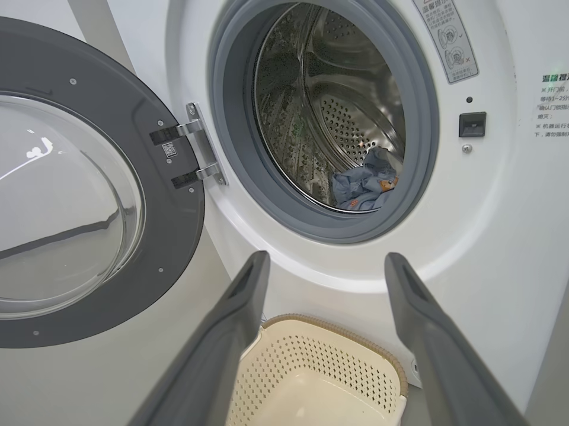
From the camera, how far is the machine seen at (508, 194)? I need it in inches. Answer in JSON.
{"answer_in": 8.7}
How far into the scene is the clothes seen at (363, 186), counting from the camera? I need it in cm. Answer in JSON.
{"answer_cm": 53.6}
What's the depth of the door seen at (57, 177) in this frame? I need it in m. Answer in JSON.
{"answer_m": 0.390}
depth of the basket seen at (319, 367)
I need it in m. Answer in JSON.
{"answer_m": 0.497}
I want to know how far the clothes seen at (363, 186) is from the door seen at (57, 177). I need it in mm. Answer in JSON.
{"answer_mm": 457}
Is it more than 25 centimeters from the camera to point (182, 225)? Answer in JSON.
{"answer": true}
